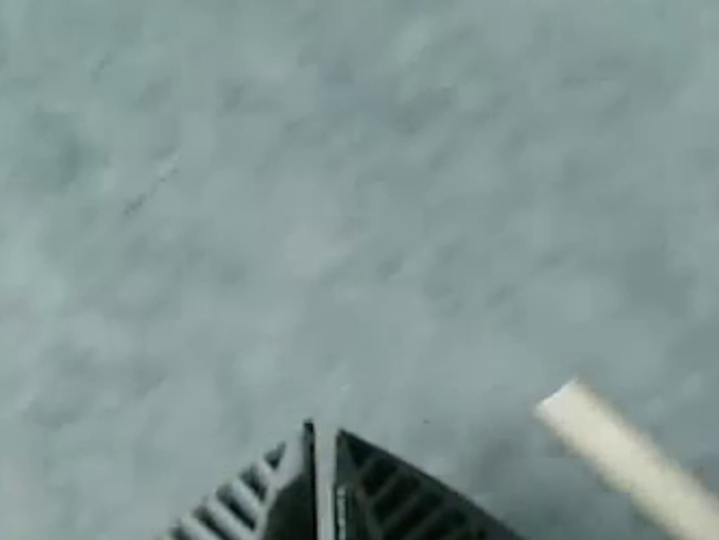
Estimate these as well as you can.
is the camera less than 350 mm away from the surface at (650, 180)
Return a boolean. true
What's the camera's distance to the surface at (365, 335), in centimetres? 18.5 cm or so.
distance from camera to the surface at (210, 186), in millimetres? Its depth is about 195 mm.
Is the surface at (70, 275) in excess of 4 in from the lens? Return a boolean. true
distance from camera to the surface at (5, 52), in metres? I'd say 0.205 m.
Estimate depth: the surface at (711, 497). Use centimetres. The surface at (711, 497) sits about 17.6 cm away.
